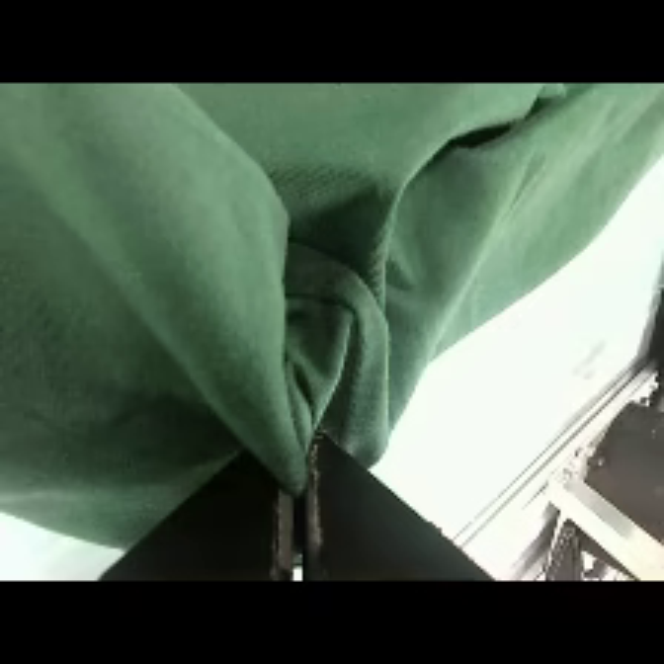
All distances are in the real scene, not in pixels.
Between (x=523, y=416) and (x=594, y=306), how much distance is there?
0.314 feet

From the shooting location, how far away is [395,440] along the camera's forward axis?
343 mm

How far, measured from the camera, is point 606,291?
49.5 centimetres

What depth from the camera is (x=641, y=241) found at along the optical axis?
51.0 centimetres

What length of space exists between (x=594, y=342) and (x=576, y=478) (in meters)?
0.119

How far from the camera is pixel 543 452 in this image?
0.528 metres

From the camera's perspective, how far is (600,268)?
0.468 m

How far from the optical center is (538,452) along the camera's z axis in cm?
51.6

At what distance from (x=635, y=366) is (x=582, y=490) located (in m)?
0.143

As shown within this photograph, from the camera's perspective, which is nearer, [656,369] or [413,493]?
[413,493]

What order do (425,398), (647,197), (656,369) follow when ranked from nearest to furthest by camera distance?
1. (425,398)
2. (647,197)
3. (656,369)

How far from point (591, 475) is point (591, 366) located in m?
0.109

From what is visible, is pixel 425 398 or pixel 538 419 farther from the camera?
pixel 538 419

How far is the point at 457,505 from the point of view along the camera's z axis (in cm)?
43.6

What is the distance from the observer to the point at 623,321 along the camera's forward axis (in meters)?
0.552

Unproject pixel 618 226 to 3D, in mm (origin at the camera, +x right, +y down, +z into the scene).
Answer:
(201, -76, 463)

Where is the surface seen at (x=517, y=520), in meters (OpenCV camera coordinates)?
(0.156, 0.133, 0.535)

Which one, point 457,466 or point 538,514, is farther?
point 538,514

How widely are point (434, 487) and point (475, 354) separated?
8.0 cm

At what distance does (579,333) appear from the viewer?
19.17 inches

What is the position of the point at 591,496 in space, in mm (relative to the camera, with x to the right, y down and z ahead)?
(218, 118, 549)

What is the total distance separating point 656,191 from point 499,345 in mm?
198

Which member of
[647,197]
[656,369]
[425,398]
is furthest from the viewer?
[656,369]
